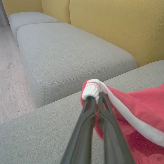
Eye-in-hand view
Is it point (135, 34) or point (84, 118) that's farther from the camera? Point (135, 34) is more distant.
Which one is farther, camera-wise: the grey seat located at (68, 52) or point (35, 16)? That would be point (35, 16).
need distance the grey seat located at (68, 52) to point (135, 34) Around 42 centimetres.
